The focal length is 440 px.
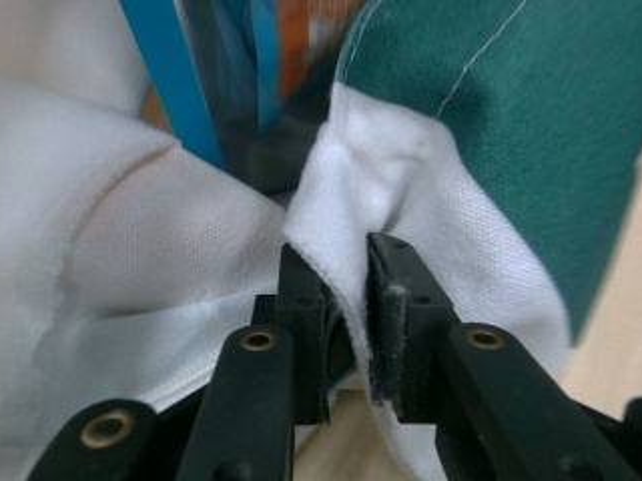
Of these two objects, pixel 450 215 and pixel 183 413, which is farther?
pixel 450 215

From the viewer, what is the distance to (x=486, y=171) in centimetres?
11.1

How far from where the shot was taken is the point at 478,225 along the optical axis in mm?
98

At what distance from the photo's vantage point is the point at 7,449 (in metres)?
0.11

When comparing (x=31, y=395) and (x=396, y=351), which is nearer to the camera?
(x=396, y=351)

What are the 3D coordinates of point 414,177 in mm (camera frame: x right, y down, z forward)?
(24, -16, 113)

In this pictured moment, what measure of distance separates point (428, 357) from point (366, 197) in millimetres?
45

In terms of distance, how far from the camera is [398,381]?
80 millimetres

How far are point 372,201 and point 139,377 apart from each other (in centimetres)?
7.1

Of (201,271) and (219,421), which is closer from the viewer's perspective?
(219,421)

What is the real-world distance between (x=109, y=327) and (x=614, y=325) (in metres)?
0.15

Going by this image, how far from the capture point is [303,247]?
0.294 ft

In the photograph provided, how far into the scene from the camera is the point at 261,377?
0.202 ft

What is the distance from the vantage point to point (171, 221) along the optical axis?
107mm

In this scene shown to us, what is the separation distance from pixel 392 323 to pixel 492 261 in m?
0.03

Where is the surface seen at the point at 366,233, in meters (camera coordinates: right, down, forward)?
(0.011, -0.002, 0.103)

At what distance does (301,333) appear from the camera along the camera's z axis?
76mm

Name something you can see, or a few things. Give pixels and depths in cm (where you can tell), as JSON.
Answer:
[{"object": "bag", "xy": [386, 189], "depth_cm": 11.2}, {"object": "pouch", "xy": [173, 81]}]
